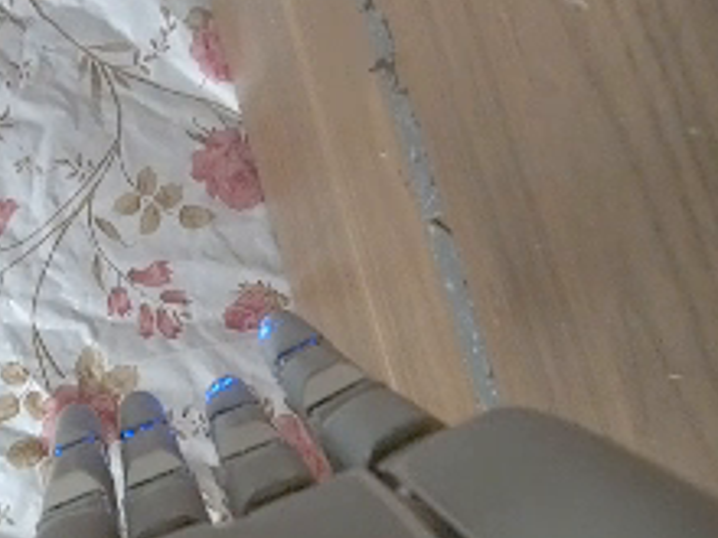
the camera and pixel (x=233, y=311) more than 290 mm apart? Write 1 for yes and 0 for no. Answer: 1
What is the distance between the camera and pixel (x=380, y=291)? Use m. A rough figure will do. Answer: Approx. 0.36 m
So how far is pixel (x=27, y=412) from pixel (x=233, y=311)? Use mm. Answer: Approx. 159 mm
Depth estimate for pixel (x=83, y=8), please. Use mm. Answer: Approx. 545 mm
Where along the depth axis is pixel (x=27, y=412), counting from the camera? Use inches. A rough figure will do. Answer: Approx. 18 in
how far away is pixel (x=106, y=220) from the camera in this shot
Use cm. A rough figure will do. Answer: Approx. 50 cm
